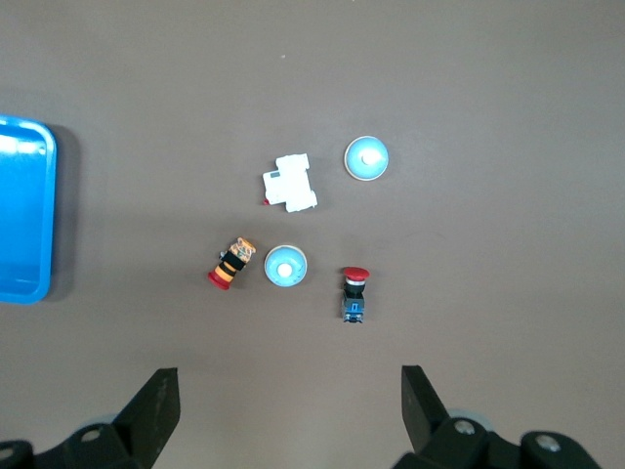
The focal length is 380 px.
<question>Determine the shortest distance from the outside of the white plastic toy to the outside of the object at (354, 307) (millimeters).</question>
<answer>106 mm</answer>
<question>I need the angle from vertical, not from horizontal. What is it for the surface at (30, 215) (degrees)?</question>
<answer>89 degrees</answer>
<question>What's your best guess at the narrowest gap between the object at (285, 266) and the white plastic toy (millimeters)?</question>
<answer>53 mm</answer>
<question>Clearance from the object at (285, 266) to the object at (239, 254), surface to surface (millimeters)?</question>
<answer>19 mm</answer>
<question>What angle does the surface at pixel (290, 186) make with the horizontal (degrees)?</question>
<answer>1 degree</answer>
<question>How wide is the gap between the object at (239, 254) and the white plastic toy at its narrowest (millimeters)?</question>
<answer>62 mm</answer>
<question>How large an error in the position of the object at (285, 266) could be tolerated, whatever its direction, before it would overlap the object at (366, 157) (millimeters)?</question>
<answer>131 mm</answer>
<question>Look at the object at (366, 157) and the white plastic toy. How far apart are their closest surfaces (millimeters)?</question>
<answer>52 mm</answer>
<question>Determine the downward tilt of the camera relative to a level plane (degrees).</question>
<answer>82 degrees</answer>
